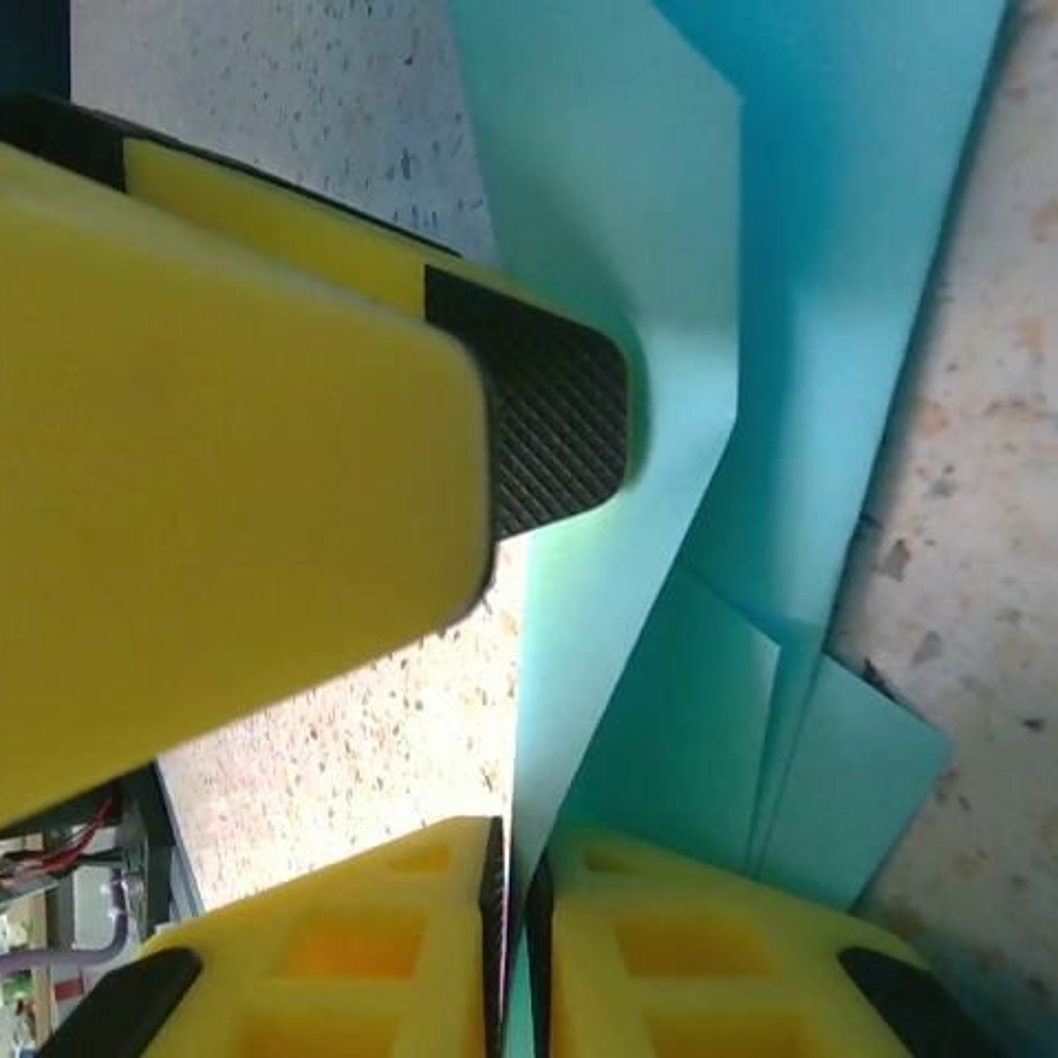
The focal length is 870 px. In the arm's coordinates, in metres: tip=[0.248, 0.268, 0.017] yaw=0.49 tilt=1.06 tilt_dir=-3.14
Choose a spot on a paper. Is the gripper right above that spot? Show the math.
Paper: pixel (865, 765)
Going straight down, the gripper lands at: (589, 838)
Gap right in the picture ≈ 0.034 m
Gap up in the picture ≈ 0.016 m
Picture right, in the arm's axes = (cos(yaw), sin(yaw)) = (cos(0.49), sin(0.49)) = (0.882, 0.471)
Picture up, in the arm's axes = (-sin(yaw), cos(yaw)) = (-0.471, 0.882)
Move = gap right * picture right + gap up * picture up = 0.034 * (0.882, 0.471) + 0.016 * (-0.471, 0.882) = (0.022, 0.030) m
New position = tip + move = (0.248, 0.268) + (0.022, 0.030) = (0.270, 0.298) m
Length of the move = sqrt(0.022^2 + 0.030^2) = 0.037 m
Lined up (within 0.02 m)? 0.037 >= 0.02, so no
